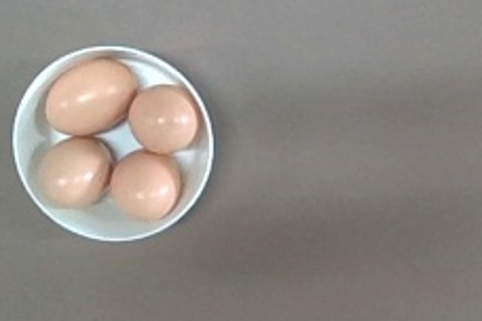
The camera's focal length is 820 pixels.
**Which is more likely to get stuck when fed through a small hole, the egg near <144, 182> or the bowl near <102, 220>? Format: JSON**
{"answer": "the bowl"}

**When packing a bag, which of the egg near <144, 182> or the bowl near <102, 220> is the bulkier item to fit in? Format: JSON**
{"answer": "the bowl"}

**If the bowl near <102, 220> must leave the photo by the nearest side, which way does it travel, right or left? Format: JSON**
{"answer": "left"}

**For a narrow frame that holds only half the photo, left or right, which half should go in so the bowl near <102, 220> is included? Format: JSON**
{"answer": "left"}

